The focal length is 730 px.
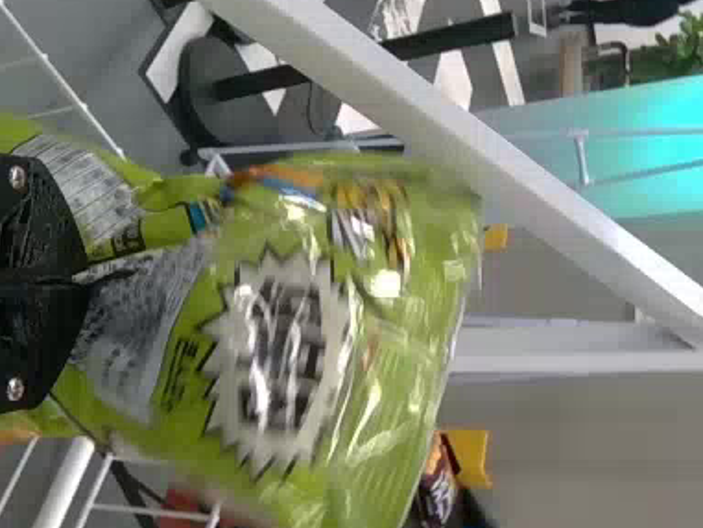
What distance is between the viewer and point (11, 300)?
0.480 ft

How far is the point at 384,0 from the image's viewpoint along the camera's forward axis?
357.3cm

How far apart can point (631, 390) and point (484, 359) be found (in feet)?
4.31

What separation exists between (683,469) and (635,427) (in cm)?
11.7

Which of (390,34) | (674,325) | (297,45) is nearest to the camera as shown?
(297,45)

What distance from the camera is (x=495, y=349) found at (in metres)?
0.31

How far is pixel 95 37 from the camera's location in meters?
1.74

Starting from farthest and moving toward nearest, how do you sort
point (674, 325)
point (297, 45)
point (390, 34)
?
1. point (390, 34)
2. point (674, 325)
3. point (297, 45)

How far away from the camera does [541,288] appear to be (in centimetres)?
178.9

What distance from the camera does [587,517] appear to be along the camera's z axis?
5.258 feet

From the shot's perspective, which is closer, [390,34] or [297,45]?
[297,45]

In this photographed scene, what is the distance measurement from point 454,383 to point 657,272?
1454 millimetres

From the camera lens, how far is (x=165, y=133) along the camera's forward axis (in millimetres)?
1956

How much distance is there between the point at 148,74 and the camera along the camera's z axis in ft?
6.22

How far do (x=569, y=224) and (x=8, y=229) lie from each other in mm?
171

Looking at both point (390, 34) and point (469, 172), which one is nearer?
point (469, 172)

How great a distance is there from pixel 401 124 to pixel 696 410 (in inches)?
55.83

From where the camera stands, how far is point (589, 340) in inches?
11.81

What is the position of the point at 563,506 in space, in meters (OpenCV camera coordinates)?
(0.463, 0.533, 1.590)

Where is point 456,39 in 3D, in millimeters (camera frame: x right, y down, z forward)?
(243, -523, 1708)

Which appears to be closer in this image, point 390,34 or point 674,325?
point 674,325

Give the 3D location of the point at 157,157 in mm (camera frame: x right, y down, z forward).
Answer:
(-513, -281, 1917)

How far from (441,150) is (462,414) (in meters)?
1.48
